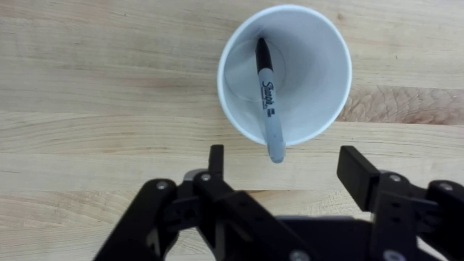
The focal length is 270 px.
Looking through the camera, the cup is about 21.0 cm away.
A straight line from the cup located at column 315, row 77 to the pen located at column 269, row 100 would be 4.9 cm long.
The breadth of the cup is about 8.7 cm.
The camera is separated from the pen by 19.0 cm.
